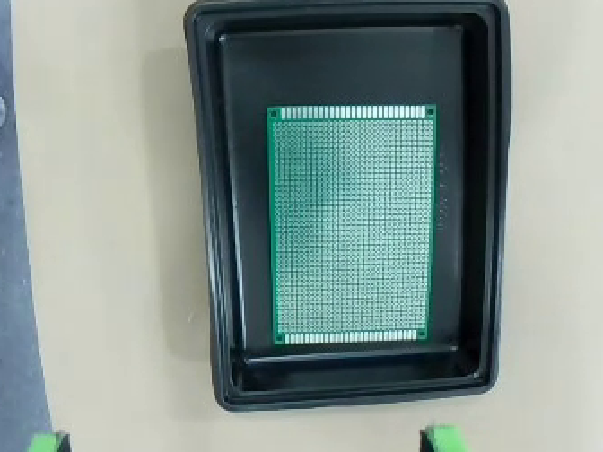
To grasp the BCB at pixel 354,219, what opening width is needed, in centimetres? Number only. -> 8.1
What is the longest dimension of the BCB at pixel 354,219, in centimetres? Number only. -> 11.8
